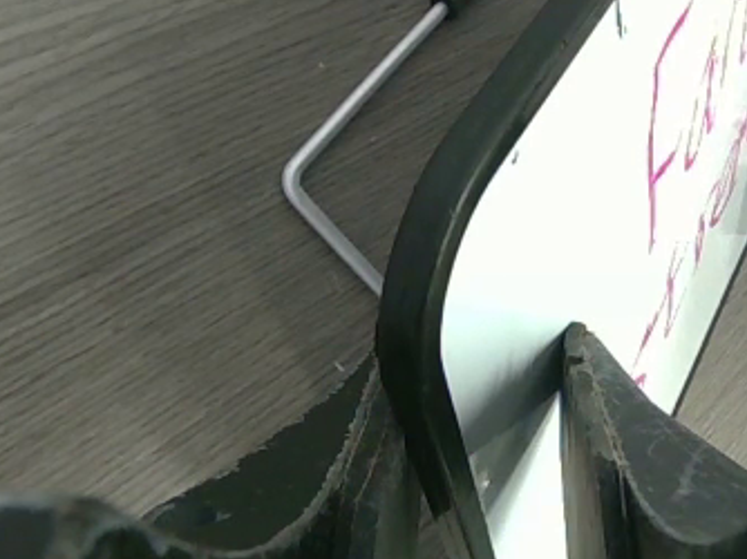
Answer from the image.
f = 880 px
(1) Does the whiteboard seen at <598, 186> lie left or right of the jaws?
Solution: right
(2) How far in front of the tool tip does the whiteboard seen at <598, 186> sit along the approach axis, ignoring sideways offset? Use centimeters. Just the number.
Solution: 1.3
